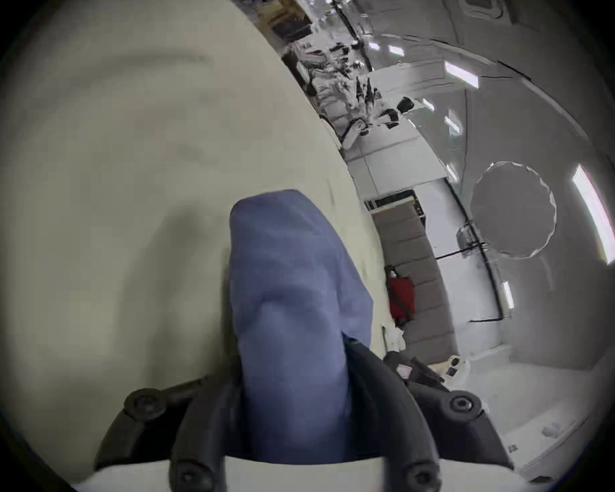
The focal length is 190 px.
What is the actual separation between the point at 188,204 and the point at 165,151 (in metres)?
0.040

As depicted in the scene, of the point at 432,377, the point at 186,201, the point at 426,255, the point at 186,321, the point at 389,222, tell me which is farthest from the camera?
the point at 389,222

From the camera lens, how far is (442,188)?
6.099m

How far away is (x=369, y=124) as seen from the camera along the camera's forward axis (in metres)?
1.965

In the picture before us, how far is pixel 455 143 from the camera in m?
5.486

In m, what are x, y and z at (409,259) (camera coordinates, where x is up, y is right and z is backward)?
(-0.083, 0.648, -1.096)

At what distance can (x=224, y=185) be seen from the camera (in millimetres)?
133

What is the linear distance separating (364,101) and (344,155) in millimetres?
807

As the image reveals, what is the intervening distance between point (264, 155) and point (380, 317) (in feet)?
2.065

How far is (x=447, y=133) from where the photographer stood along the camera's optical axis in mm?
5599

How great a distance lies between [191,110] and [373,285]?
25.47 inches

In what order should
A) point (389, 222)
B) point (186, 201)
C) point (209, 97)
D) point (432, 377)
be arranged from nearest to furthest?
point (186, 201), point (209, 97), point (432, 377), point (389, 222)

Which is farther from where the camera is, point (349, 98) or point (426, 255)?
point (349, 98)

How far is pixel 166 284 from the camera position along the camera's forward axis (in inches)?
2.93

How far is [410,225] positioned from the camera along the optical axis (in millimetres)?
1207

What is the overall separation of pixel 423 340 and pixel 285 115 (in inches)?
45.09

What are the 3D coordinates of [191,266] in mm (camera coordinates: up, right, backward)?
(-11, -64, -92)

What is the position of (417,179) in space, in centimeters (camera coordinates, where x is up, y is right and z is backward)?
(103.3, 168.9, -250.5)

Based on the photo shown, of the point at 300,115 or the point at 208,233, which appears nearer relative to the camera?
the point at 208,233

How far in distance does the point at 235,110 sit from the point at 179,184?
0.136 meters

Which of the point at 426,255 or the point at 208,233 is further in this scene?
the point at 426,255

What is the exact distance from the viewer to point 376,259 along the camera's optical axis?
853 mm

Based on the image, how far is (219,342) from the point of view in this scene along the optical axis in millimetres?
90
